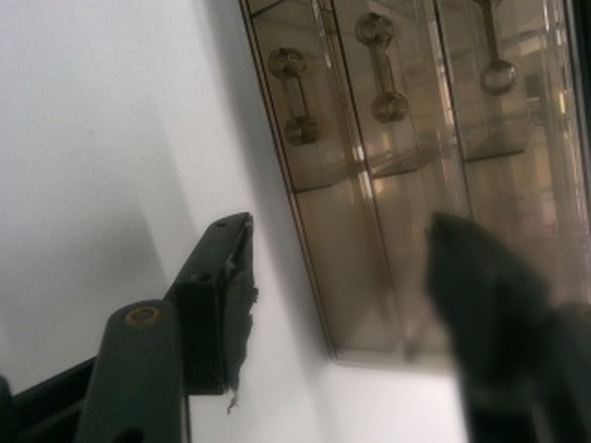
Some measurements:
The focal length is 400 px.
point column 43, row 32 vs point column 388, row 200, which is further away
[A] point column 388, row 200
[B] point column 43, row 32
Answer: A
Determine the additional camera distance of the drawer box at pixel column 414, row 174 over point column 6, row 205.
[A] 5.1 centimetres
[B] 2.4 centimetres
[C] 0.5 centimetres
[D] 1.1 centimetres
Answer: A
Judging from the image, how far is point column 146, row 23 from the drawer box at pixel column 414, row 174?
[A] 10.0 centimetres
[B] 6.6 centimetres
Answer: A
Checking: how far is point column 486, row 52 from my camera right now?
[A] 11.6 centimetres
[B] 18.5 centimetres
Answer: A
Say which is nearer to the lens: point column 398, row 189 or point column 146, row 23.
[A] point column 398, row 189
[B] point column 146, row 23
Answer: B
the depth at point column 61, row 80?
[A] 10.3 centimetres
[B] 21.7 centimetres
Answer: A
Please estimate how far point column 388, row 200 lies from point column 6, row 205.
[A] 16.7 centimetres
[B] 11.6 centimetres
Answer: B
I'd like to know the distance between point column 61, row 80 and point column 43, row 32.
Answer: 1.2 centimetres.
